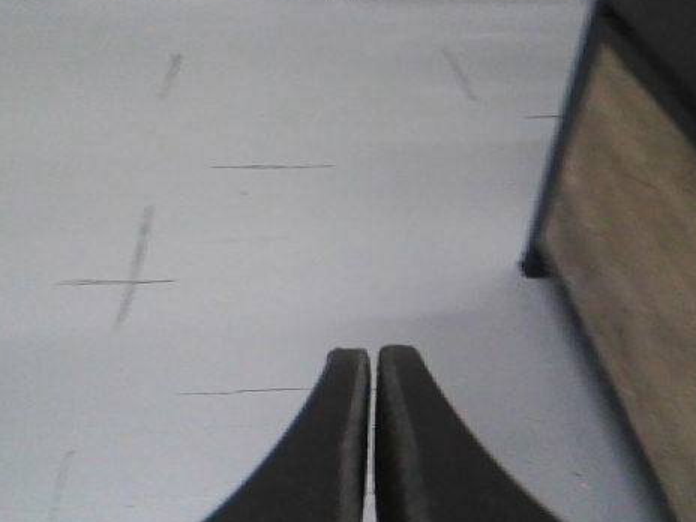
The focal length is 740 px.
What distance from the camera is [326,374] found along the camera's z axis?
0.105 metres

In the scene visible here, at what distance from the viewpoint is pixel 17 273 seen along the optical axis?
1.497 metres

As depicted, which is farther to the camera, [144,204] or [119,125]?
[119,125]

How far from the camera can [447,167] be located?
185.0 centimetres

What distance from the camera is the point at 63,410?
1.245 meters

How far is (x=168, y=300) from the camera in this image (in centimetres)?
144.9

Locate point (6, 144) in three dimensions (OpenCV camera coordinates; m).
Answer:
(-0.844, -0.290, 1.859)

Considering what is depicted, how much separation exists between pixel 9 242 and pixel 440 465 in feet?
5.410

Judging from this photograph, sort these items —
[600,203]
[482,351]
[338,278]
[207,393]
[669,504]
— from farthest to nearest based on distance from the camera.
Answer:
1. [338,278]
2. [482,351]
3. [207,393]
4. [600,203]
5. [669,504]

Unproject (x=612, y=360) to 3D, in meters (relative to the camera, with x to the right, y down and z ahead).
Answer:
(0.410, 0.155, 1.157)

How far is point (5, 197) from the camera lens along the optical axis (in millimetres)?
1694

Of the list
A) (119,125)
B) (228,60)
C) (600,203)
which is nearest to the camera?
(600,203)

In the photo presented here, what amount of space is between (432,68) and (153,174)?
0.972 meters

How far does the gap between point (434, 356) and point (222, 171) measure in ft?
2.462

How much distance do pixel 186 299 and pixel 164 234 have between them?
0.217 meters

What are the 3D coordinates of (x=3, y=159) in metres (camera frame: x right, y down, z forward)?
(-0.829, -0.246, 1.812)

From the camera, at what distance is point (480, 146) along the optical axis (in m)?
1.931

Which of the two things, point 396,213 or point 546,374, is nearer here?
point 546,374

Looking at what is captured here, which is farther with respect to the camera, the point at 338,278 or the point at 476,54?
the point at 476,54

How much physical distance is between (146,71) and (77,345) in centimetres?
111.5

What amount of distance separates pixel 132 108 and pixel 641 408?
1.524 m

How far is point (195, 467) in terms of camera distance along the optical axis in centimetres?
117.1

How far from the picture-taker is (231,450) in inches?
47.00
